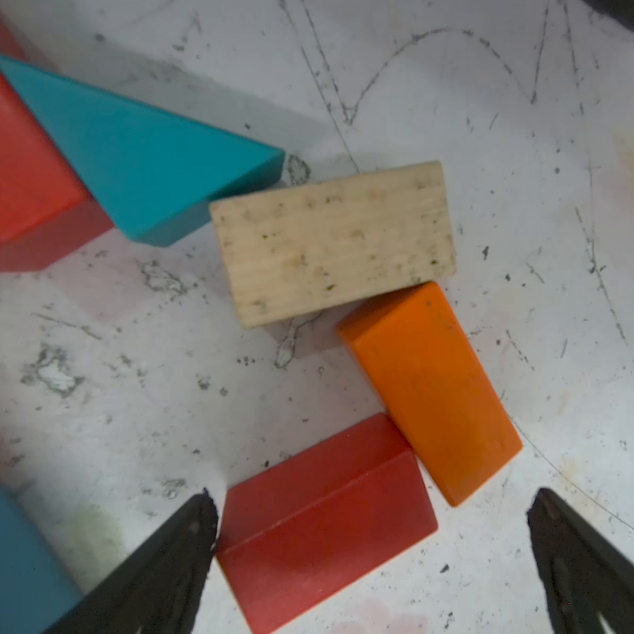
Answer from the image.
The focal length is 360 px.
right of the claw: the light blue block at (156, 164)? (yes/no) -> no
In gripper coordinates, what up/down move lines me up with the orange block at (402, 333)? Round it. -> up: 4 centimeters
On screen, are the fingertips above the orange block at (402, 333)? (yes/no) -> no
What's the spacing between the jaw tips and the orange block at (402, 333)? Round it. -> 5 centimeters
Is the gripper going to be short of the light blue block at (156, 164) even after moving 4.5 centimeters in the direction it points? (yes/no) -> no
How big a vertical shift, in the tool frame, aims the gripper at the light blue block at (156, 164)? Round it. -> up: 8 centimeters
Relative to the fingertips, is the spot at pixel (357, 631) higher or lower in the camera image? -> lower
